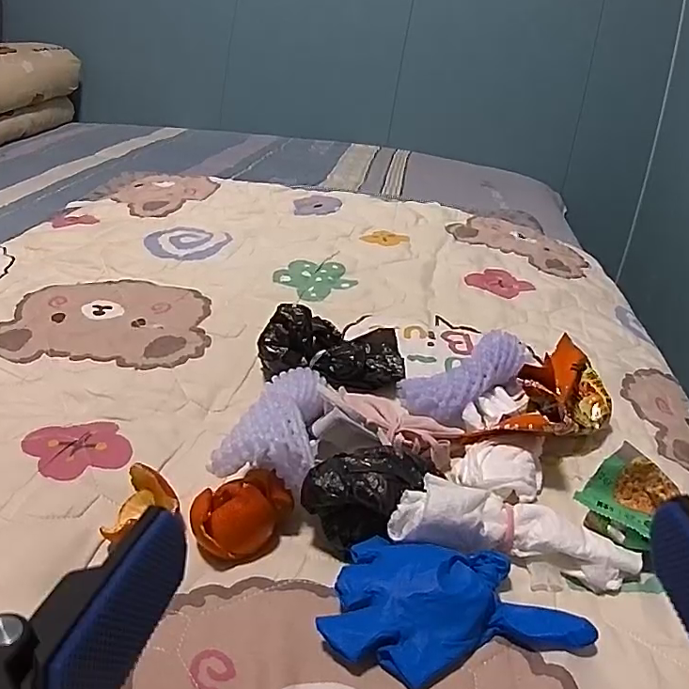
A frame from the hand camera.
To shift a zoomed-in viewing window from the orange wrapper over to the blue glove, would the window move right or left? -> left
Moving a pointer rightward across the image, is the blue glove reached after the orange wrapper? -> no
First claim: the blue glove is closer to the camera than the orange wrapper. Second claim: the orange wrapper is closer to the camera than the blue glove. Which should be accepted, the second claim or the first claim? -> the first claim
